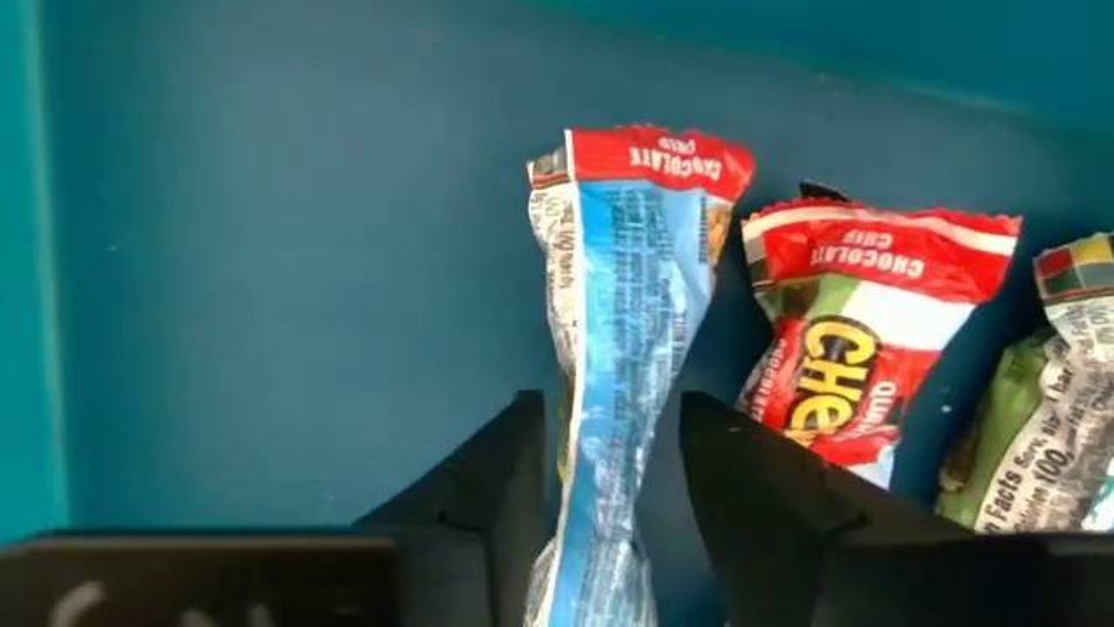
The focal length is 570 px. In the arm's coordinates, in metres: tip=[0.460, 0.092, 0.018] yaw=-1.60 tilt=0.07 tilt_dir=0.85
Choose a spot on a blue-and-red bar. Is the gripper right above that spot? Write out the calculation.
Blue-and-red bar: at (627, 314)
Going straight down, the gripper lands at: (614, 411)
Gap right in the picture ≈ 0.001 m
Gap up in the picture ≈ 0.024 m
Picture right, in the arm's axes = (cos(yaw), sin(yaw)) = (cos(-1.60), sin(-1.60)) = (-0.029, -1.000)
Picture up, in the arm's axes = (-sin(yaw), cos(yaw)) = (1.000, -0.029)
Move = gap right · picture right + gap up · picture up = 0.001 · (-0.029, -1.000) + 0.024 · (1.000, -0.029) = (0.024, -0.002) m
New position = tip + move = (0.460, 0.092) + (0.024, -0.002) = (0.484, 0.090) m
Distance to move = √(0.024² + (-0.002)²) = 0.024 m
Lined up (within 0.02 m)? 0.024 ≥ 0.02, so no
